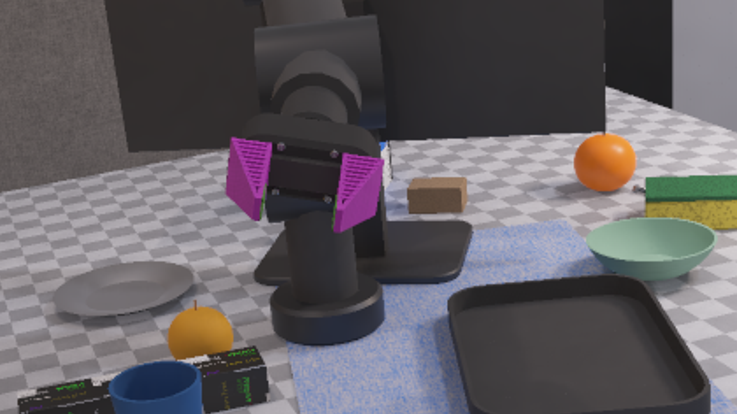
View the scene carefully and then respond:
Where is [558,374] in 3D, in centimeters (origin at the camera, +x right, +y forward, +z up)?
(15.9, 108.5, -14.1)

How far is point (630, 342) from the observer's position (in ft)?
3.714

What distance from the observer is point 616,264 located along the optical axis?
124.6 centimetres

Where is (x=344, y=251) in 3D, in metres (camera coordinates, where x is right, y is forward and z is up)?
(-0.022, 1.187, -0.041)

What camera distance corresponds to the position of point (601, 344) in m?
1.133

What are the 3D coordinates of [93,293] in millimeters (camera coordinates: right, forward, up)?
(-295, 1357, -93)

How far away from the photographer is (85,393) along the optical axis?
1.051 metres

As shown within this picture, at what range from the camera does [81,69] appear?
1767 millimetres

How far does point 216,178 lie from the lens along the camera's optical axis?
1.741 m

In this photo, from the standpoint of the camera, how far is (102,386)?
1.061 metres

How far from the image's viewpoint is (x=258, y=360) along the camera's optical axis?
108.6 cm

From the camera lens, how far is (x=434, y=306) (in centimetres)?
125.3
